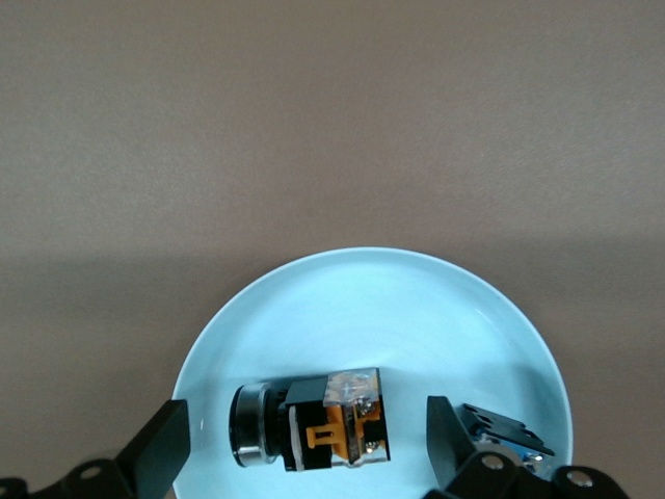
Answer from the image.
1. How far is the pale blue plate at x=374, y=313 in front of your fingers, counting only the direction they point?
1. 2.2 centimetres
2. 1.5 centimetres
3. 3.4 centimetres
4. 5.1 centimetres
3.
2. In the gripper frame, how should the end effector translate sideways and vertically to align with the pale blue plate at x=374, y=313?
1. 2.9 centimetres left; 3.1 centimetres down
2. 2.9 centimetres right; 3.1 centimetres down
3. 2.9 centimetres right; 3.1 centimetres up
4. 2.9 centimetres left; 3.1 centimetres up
3.
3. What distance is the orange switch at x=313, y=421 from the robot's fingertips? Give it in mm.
9 millimetres.
